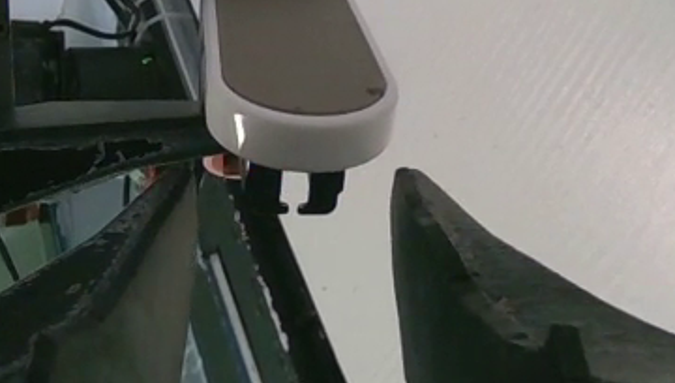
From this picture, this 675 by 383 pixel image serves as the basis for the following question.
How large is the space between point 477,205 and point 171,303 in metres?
0.203

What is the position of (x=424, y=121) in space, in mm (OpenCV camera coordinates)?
(34, -28, 318)

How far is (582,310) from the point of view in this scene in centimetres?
8.7

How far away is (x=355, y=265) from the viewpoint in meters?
0.375

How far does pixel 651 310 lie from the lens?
0.773 ft

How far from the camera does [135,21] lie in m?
0.597

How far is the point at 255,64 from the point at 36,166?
4.5cm

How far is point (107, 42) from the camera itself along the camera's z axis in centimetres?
70.9

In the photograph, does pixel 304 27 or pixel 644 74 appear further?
pixel 644 74

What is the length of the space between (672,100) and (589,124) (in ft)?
0.099

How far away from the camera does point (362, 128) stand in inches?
4.19

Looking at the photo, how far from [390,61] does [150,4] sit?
314mm

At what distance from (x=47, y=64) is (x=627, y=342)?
490mm

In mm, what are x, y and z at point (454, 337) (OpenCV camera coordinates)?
(12, 14, 84)

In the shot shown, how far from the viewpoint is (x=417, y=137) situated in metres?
0.324

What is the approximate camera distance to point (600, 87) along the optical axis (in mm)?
241

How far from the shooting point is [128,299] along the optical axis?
0.087 meters

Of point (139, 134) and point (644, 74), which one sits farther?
point (644, 74)

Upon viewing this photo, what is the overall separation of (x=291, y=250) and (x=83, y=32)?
376 mm

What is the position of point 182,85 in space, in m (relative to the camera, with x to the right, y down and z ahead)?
(-0.108, -0.074, 0.550)
